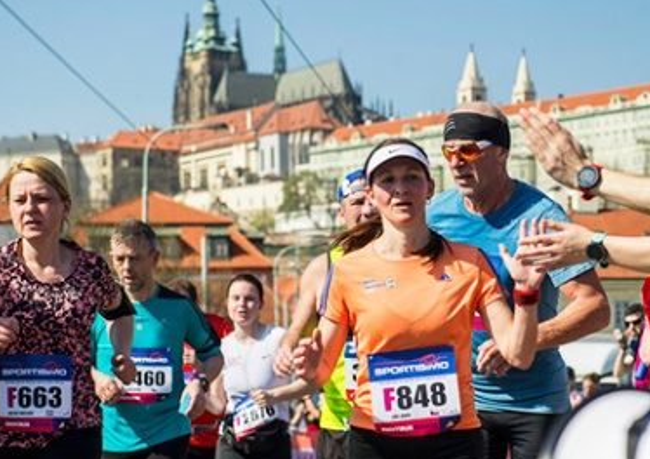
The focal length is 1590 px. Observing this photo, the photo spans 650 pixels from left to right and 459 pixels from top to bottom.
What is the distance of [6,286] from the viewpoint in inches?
268

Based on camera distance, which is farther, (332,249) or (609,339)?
(609,339)

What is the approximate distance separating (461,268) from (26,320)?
6.48ft

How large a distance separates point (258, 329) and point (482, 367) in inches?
199

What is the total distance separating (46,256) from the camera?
6.92m

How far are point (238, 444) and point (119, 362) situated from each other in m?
2.90

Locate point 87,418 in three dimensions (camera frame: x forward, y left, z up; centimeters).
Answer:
(673, 100, -80)

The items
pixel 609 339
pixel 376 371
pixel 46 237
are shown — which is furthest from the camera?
pixel 609 339

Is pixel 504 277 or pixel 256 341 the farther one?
pixel 256 341

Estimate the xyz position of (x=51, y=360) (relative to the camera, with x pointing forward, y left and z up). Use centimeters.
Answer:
(673, 115, -55)

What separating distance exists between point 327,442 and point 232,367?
2.84 meters

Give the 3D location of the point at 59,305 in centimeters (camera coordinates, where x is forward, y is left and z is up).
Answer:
(681, 113, -32)

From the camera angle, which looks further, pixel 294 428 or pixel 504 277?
pixel 294 428

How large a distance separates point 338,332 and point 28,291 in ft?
4.94

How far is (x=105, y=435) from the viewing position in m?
8.95

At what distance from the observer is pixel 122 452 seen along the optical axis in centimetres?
889

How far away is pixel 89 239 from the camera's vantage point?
66480mm

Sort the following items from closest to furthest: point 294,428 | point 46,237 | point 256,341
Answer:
point 46,237, point 256,341, point 294,428

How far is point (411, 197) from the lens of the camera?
5947 mm

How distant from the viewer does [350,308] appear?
599cm

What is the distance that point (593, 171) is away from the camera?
4250mm

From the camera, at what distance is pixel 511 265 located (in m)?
5.26

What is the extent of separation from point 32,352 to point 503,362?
203 centimetres
